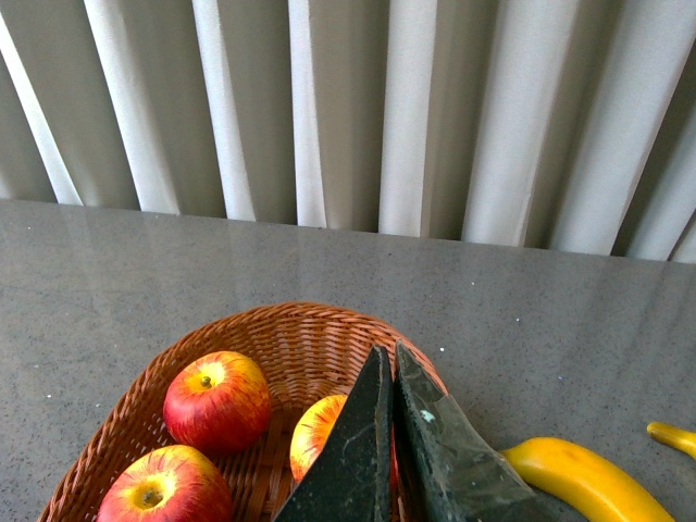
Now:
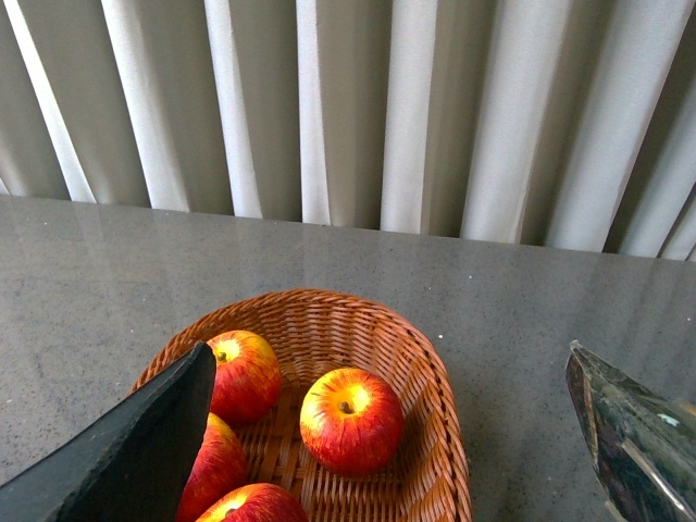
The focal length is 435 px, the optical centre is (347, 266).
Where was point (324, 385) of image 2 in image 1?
[316, 415]
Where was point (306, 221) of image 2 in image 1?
[301, 223]
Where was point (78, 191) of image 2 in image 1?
[65, 194]
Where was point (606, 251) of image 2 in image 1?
[614, 254]
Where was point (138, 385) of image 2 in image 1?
[115, 414]
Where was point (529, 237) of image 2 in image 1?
[533, 240]
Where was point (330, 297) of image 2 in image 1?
[324, 311]
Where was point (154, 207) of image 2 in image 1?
[144, 209]
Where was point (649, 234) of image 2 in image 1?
[660, 236]
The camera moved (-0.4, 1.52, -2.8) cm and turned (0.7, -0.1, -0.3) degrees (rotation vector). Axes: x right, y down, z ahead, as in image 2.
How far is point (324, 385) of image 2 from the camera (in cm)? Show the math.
Match in image 1: (316, 415)
Lens distortion: small
Without the rotation = (316, 415) rotated by (-0.7, 0.1, 0.3) degrees = (316, 421)
Disparity in y = 421 - 385 = 36 px
Pixels from centre = 421 - 266 = 155 px
Depth = (focal length × move down - pixels from centre × move ahead) / disparity = (435 × 1.52 - 155 × (-2.8)) / 36 = (661.2 - (-434)) / 36 = 1095.2 / 36 = 30.4 cm
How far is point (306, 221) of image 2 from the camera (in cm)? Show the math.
Match in image 1: (301, 223)
Lens distortion: small
Without the rotation = (301, 223) rotated by (-0.7, 0.1, 0.3) degrees = (302, 228)
Disparity in y = 228 - 221 = 7 px, too small to triangulate
Estimated depth ≈ 72.1 cm
